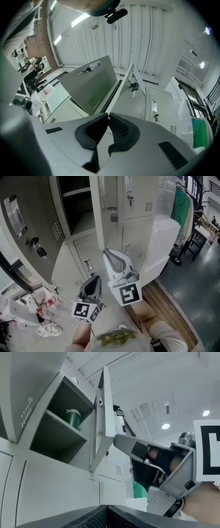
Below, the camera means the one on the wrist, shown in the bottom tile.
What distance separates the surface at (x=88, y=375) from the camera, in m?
The surface at (x=88, y=375) sits about 1.41 m away.
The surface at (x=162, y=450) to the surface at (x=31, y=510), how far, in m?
I get 0.28 m.
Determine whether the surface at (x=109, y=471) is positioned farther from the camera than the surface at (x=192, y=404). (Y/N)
N
